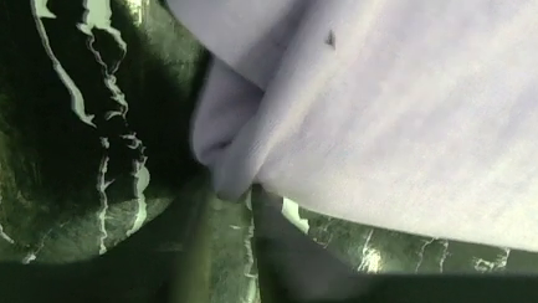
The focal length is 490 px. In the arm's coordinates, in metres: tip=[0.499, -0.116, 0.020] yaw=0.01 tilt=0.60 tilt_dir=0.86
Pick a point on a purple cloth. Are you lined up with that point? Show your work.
Purple cloth: at (409, 16)
Where the gripper would land if lowered vertically: (224, 186)
Offset right in the picture ≈ 0.053 m
Offset up in the picture ≈ 0.050 m
Picture right, in the arm's axes = (cos(yaw), sin(yaw)) = (cos(0.01), sin(0.01)) = (1.000, 0.010)
Picture up, in the arm's axes = (-sin(yaw), cos(yaw)) = (-0.010, 1.000)
Move = offset right · picture right + offset up · picture up = 0.053 · (1.000, 0.010) + 0.050 · (-0.010, 1.000) = (0.052, 0.051) m
Goal = tip + move = (0.499, -0.116) + (0.052, 0.051) = (0.551, -0.065) m
Length of the move = √(0.052² + 0.051²) = 0.073 m
Lined up (within 0.02 m)? 0.073 ≥ 0.02, so no
